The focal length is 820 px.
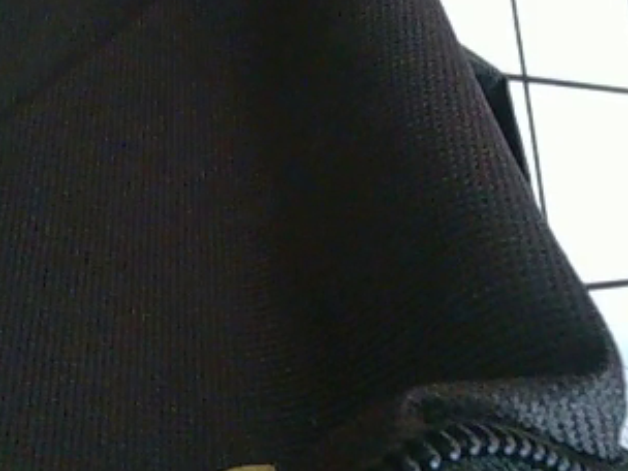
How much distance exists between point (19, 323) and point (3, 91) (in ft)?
0.217

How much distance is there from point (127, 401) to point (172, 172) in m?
0.067

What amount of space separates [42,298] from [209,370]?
47 mm

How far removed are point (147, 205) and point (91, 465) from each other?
7.1cm

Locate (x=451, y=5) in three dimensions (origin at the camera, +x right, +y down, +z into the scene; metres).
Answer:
(0.062, -0.104, 0.368)

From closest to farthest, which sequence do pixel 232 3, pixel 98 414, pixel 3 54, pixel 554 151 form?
pixel 98 414
pixel 3 54
pixel 232 3
pixel 554 151

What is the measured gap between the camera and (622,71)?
0.440 meters

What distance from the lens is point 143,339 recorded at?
0.210m

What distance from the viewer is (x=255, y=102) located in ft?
0.802

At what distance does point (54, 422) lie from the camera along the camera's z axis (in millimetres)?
194

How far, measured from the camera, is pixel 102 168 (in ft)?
0.737

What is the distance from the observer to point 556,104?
402 millimetres

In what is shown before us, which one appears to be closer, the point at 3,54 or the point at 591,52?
the point at 3,54

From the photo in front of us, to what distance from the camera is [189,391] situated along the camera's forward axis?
208 mm

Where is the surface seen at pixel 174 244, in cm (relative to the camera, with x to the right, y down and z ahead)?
(-3.9, 0.2, 22.4)

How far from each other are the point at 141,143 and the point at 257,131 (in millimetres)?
34

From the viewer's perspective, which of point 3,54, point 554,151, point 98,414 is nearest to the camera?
point 98,414

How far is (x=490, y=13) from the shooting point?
0.383 m

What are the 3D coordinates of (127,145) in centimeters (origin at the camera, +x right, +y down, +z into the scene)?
(-5.4, -2.6, 23.1)

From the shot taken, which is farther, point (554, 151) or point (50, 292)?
point (554, 151)

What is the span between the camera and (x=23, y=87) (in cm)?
22.3

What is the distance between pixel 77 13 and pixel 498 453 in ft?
0.682

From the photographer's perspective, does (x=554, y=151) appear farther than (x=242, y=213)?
Yes
